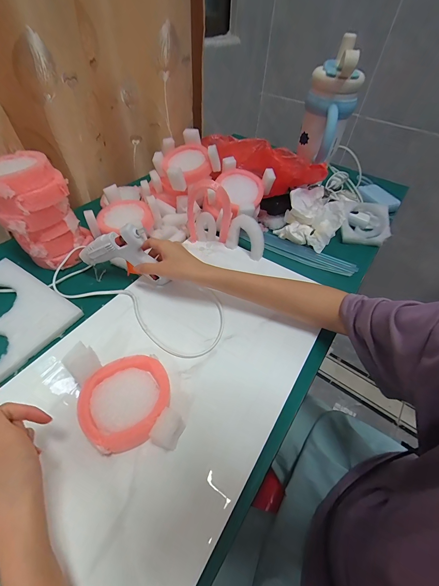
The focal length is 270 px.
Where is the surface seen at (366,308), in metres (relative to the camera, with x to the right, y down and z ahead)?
(0.182, 0.019, 0.332)

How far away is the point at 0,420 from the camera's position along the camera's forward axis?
0.711 ft

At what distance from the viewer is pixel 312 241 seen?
53.9cm

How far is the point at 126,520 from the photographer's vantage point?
0.251m

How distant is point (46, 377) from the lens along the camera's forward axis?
14.00 inches

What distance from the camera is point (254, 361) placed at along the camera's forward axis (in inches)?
14.87

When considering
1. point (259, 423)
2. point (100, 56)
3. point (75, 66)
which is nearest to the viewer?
point (259, 423)

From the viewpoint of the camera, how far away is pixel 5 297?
1.383ft

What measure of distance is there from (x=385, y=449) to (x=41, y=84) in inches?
34.56

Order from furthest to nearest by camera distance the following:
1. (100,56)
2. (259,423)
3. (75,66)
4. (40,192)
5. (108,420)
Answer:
1. (100,56)
2. (75,66)
3. (40,192)
4. (259,423)
5. (108,420)

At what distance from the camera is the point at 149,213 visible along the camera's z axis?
20.43 inches

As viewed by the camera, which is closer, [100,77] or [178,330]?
[178,330]

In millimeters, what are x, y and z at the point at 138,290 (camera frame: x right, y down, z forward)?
(-133, -5, 441)

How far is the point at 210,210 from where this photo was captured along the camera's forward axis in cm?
55.2

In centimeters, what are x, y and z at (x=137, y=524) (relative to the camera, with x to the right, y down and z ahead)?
(-7.6, 21.5, 25.0)

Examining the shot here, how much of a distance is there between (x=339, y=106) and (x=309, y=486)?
67.3 cm

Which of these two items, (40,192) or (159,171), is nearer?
(40,192)

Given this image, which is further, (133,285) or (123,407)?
(133,285)

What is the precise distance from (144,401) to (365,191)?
69.2 centimetres

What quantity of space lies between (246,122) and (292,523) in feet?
4.616

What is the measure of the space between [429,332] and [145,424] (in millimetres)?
305

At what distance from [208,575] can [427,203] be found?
1.258 m

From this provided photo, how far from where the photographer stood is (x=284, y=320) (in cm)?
41.8
